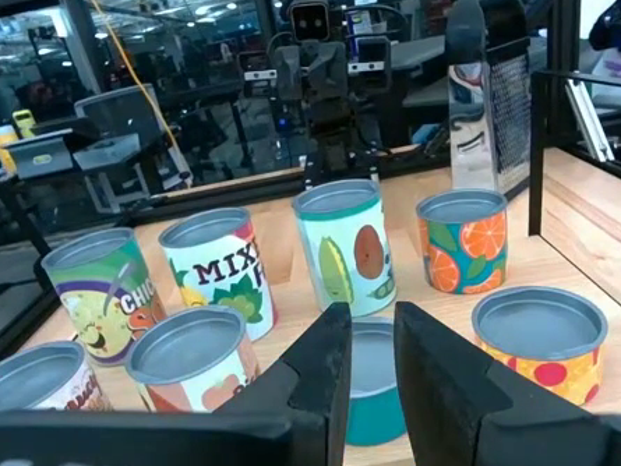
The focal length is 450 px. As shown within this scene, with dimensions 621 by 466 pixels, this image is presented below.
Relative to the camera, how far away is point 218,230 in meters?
0.32

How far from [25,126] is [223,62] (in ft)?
5.15

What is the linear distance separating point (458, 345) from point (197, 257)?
235mm

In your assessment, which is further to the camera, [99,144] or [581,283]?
[99,144]

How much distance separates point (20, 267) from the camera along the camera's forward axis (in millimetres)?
3280

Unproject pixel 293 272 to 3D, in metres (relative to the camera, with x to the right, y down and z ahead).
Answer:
(-0.018, 0.044, 0.505)

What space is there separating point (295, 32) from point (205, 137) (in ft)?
9.97

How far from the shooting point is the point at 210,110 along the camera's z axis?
3.41 meters

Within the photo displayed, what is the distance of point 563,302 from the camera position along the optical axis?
0.803 ft

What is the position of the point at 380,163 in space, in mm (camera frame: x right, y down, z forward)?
(117, -115, 752)

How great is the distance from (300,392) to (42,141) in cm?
218.0

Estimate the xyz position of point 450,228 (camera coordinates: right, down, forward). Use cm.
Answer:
(9.5, -0.3, 30.3)

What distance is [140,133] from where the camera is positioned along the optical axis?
2.38 metres

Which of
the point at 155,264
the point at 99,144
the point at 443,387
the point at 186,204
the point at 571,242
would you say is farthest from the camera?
the point at 99,144

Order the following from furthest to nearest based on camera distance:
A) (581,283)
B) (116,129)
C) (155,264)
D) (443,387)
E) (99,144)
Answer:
1. (116,129)
2. (99,144)
3. (155,264)
4. (581,283)
5. (443,387)

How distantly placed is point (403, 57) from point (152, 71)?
2720 millimetres

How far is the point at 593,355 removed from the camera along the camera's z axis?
20.4cm

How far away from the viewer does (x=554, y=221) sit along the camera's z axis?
49.3 cm

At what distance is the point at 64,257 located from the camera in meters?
0.33

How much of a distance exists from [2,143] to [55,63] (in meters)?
1.50

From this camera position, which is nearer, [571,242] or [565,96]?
[571,242]

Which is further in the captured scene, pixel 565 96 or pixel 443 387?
pixel 565 96

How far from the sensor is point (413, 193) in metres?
0.66
